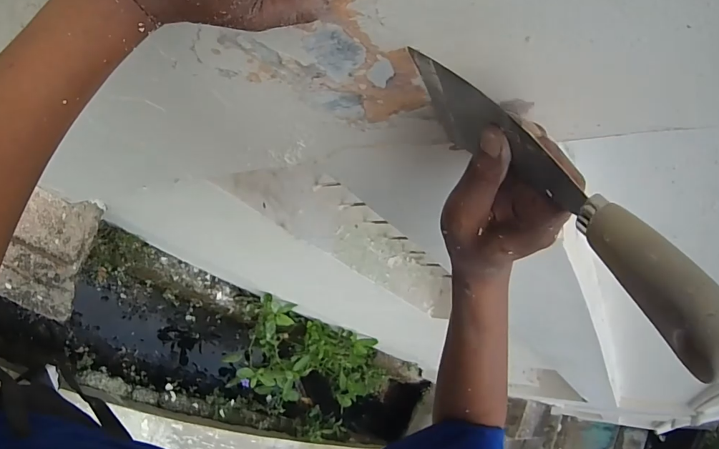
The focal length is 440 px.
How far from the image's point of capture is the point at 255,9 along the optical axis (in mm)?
185

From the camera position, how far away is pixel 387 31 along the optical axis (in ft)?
0.701

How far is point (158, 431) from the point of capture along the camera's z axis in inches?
51.53

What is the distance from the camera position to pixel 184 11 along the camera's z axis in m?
0.176

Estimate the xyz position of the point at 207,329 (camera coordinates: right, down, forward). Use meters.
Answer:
(-0.726, 0.525, 2.023)

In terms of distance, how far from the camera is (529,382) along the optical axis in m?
2.494

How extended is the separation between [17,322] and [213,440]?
896 mm

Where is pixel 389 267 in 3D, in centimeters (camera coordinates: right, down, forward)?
(7.0, 9.9, 101.9)

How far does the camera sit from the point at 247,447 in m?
1.662

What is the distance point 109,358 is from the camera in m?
1.574

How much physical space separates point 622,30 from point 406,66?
0.408ft

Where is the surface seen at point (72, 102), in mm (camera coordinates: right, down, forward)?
(-117, -52, 150)

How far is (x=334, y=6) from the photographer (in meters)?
0.207

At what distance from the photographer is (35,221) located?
821 mm
